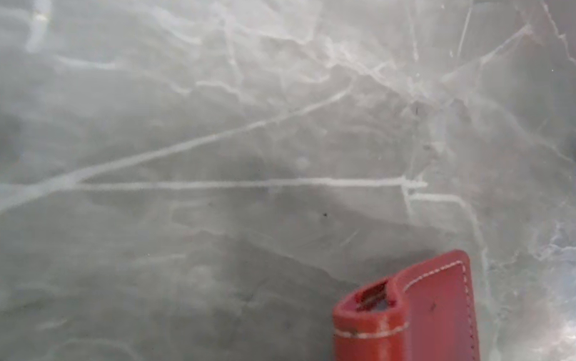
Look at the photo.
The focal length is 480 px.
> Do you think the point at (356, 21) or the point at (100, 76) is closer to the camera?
The point at (100, 76) is closer to the camera.
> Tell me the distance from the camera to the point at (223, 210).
11.1cm or so.
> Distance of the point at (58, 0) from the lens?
Maybe 10.5cm.
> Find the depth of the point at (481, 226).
It's roughly 14.1cm from the lens.
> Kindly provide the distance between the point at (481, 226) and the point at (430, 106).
3.9cm or so.
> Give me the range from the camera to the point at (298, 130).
Its depth is about 12.0cm.
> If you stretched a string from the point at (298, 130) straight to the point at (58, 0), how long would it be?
Approximately 5.0cm.
